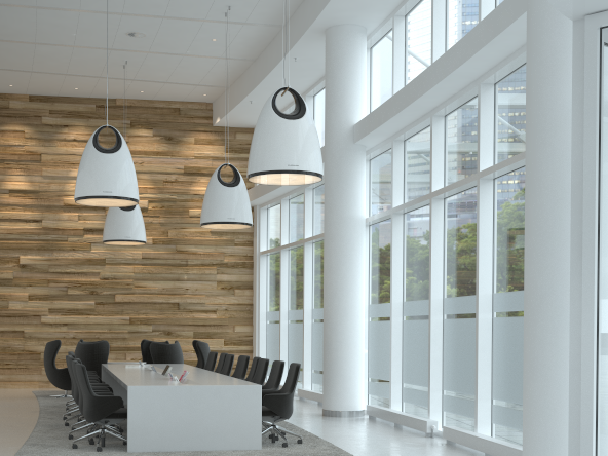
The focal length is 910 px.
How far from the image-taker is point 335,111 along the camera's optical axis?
48.3 ft

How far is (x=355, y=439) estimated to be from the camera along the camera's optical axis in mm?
11279

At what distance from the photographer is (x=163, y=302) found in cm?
2102

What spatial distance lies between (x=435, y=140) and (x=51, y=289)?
1129 centimetres

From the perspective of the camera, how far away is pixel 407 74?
14054 mm

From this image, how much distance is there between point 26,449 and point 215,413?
2.15 metres

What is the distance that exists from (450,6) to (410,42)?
1.52m

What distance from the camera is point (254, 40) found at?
17.3 metres

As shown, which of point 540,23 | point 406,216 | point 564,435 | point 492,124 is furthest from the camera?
point 406,216

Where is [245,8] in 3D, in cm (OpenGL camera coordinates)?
(-98, 361, -1567)

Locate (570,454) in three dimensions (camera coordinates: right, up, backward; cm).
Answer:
(152, -129, -521)

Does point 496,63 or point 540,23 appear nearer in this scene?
point 540,23

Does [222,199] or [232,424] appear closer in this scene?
[232,424]

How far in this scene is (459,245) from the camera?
11.8 metres

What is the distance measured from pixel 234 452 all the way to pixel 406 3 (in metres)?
7.26

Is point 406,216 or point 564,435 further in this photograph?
point 406,216

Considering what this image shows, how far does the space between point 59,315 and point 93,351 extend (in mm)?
4448

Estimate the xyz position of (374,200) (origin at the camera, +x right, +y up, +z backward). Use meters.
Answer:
(1.15, 0.43, -15.26)

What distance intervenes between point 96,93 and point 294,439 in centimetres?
1222

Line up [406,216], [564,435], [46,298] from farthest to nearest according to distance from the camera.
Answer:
[46,298] → [406,216] → [564,435]

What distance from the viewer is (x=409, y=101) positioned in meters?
12.2

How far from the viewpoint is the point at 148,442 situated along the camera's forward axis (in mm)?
9689

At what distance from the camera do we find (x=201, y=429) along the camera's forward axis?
9854 mm
